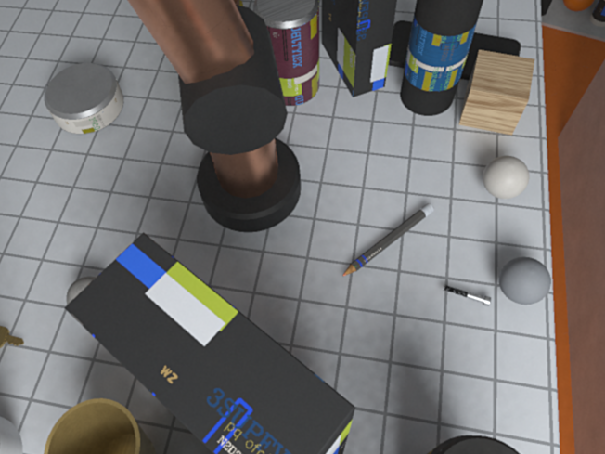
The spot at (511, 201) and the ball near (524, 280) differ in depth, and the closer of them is the ball near (524, 280).
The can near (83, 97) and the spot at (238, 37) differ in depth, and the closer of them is the spot at (238, 37).
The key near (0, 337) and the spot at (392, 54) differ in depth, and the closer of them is the key near (0, 337).
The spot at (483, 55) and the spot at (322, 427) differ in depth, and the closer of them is the spot at (322, 427).
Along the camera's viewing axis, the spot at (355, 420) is 19 inches out.
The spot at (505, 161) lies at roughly 22 inches from the camera.
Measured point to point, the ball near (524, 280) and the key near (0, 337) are 19 inches apart.
